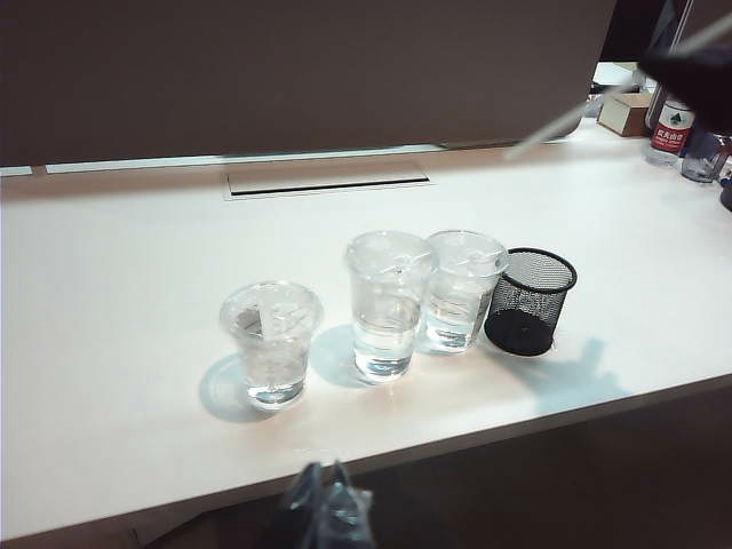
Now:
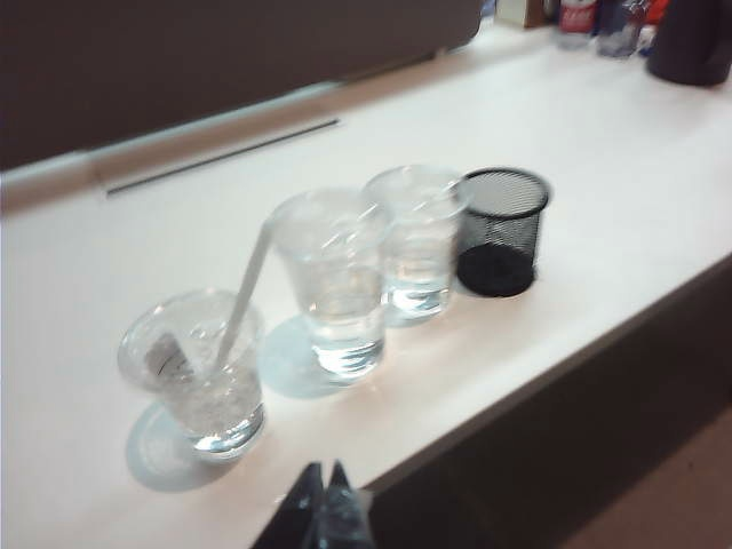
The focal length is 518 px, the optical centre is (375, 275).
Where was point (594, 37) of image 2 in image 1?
[680, 158]
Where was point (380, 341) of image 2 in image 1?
[406, 359]
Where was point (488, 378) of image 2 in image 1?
[484, 412]
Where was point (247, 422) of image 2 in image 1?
[290, 387]
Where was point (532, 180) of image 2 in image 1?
[564, 265]
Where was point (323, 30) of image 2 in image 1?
[436, 103]
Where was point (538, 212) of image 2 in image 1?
[562, 292]
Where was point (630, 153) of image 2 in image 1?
[675, 269]
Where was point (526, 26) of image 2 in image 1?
[623, 135]
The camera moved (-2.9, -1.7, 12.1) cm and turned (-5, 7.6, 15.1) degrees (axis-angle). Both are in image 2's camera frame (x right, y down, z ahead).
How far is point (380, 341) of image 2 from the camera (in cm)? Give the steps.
Same point in image 1: (406, 359)
Lens distortion: small
Corrected for the turn = (406, 359) rotated by (5, -7.6, -15.1) degrees = (353, 312)
Disparity in y = 312 - 341 = -29 px
Pixels from centre = 312 - 275 = 37 px
Depth = (focal length · move down - pixels from centre · move ahead) / disparity = (518 · (-1.7) - 37 · 12.1) / (-29) = (-880.6 - 447.7) / (-29) = -1328.3 / (-29) = 45.8 cm
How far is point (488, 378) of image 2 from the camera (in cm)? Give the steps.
Same point in image 1: (484, 412)
Lens distortion: small
Corrected for the turn = (484, 412) rotated by (5, -7.6, -15.1) degrees = (438, 340)
Disparity in x = 438 - 488 = -50 px
Pixels from centre = 438 - 375 = 63 px
Depth = (focal length · move right - pixels from centre · move ahead) / disparity = (518 · (-2.9) - 63 · 12.1) / (-50) = (-1502.2 - 762.3) / (-50) = -2264.5 / (-50) = 45.3 cm
